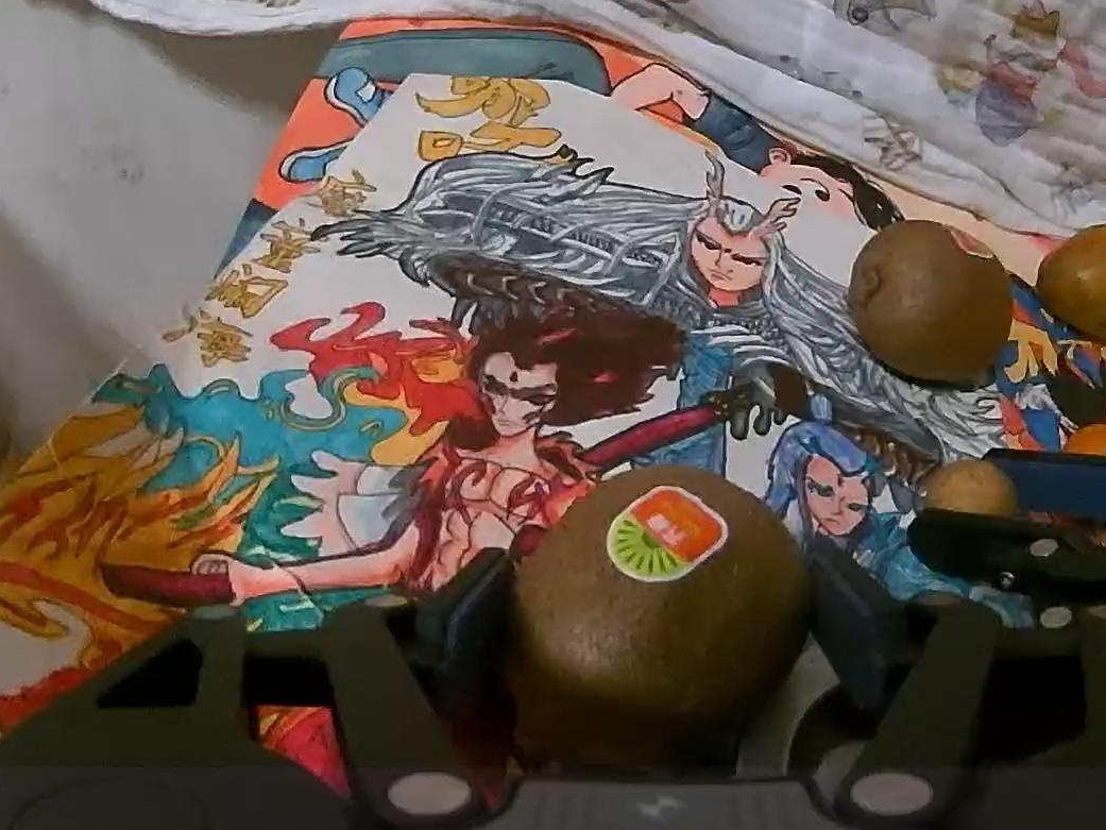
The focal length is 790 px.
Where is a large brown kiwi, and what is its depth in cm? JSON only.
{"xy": [627, 670], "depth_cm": 12.8}
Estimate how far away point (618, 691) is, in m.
0.127
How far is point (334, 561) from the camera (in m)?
0.152
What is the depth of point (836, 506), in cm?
21.8
